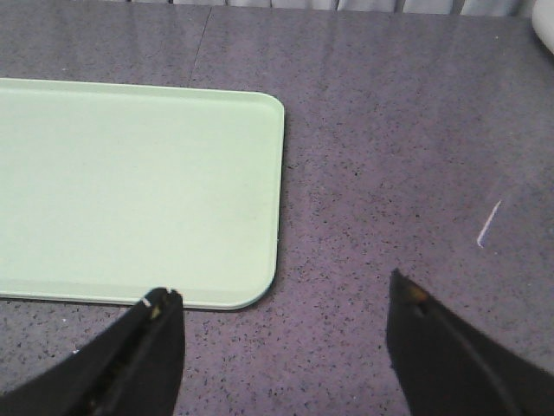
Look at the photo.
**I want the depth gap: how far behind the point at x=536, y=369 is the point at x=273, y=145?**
0.361 metres

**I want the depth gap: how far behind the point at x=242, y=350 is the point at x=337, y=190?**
0.104 metres

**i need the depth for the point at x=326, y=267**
0.338 metres

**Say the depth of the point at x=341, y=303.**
0.317 metres

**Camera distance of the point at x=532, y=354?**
0.294 metres

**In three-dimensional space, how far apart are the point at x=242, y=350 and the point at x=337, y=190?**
0.172 metres

